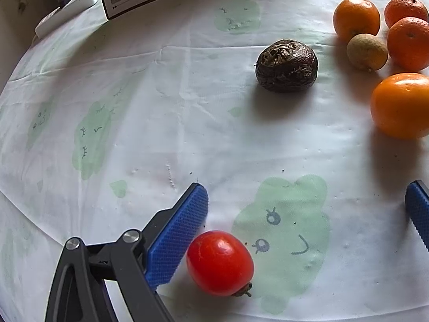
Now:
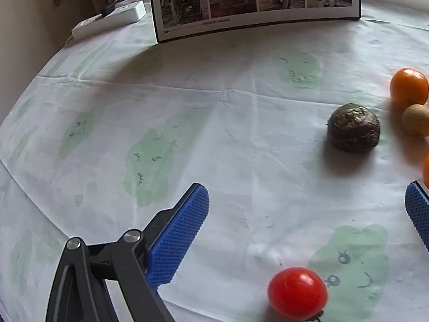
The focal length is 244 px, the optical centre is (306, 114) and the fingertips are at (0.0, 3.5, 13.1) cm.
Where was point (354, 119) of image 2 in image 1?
[281, 54]
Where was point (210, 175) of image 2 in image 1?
[141, 136]
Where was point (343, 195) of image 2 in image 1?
[273, 142]
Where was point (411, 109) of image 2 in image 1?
[356, 39]
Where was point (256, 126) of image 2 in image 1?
[186, 78]
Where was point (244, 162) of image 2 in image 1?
[173, 118]
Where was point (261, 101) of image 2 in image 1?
[194, 53]
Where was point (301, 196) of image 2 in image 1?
[227, 147]
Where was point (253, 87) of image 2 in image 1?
[187, 41]
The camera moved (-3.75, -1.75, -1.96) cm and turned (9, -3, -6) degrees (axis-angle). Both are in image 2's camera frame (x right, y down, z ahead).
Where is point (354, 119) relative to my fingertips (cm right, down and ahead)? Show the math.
In image 1: (281, 54)
Lens distortion: small
Without the rotation = (281, 54) rotated by (-9, 3, 6) degrees = (299, 92)
Parallax in x = 299 − 354 = -55 px
Pixels from centre = 299 − 306 = -7 px
Depth = (focal length × move right − pixels from centre × move ahead) / parallax = (244 × (-3.75) − (-7) × (-1.96)) / (-55) = (-915 − 13.72) / (-55) = -928.72 / (-55) = 16.9 cm
Right of the camera = (x − centre x) × depth / focal length = (354 − 306) × 16.9 / 244 = 3.3 cm
Down from the camera = (y − centre y) × depth / focal length = (119 − 114) × 16.9 / 244 = 0.3 cm
From the fingertips = (right, down, depth) − fingertips = (3.3, 0.3, 16.9) − (0.0, 3.5, 13.1) = (3.3, -3.2, 3.8) cm
Between the fingers? no
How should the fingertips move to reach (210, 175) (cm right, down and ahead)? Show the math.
In image 1: (141, 136)
Lens distortion: too large to triangulate
Depth by eye ≈ 15.4 cm
Right of the camera ≈ -6.6 cm
Down from the camera ≈ 4.2 cm
From the fingertips = (right, down, depth) − fingertips = (-6.6, 4.2, 15.4) − (0.0, 3.5, 13.1) = (-6.6, 0.7, 2.3) cm
Between the fingers? no
